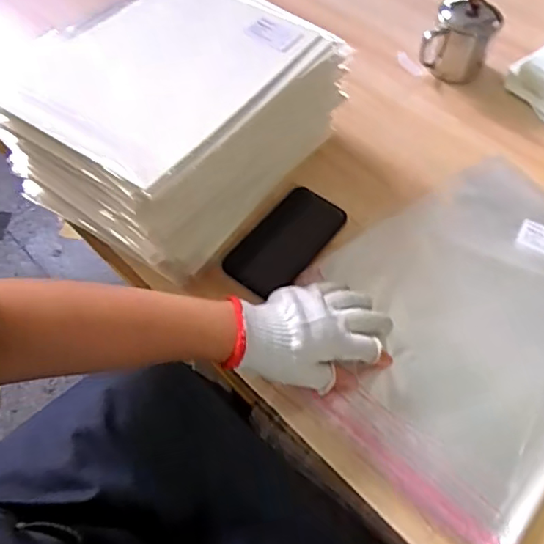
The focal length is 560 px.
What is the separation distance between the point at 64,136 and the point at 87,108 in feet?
0.162

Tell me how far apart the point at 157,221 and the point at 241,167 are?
0.357ft

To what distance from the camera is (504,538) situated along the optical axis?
0.480 metres

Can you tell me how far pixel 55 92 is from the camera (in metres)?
0.557

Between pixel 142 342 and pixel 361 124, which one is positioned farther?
pixel 361 124

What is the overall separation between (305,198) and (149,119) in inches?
8.48

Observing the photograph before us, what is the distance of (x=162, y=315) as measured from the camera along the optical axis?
461 mm

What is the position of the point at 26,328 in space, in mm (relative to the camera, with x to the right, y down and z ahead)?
(-176, 39, 417)

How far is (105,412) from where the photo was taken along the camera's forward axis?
24.55 inches

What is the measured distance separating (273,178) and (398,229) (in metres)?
0.159

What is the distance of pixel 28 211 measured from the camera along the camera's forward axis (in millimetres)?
1631

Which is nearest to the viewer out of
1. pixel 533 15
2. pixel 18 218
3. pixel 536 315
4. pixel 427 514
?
pixel 427 514

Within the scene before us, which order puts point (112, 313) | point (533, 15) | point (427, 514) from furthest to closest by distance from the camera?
point (533, 15)
point (427, 514)
point (112, 313)

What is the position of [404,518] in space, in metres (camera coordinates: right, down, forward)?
(0.115, 0.212, 0.500)

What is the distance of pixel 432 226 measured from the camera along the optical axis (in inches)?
25.76

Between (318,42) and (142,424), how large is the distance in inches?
18.38

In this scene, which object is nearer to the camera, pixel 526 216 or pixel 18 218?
pixel 526 216

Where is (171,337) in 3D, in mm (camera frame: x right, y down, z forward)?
(-81, 52, 466)

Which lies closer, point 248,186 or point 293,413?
point 293,413

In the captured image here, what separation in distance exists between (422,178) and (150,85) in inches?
13.75

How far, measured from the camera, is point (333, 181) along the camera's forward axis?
2.253ft

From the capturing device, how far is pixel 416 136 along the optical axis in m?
0.746

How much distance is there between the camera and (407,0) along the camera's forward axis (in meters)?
1.110
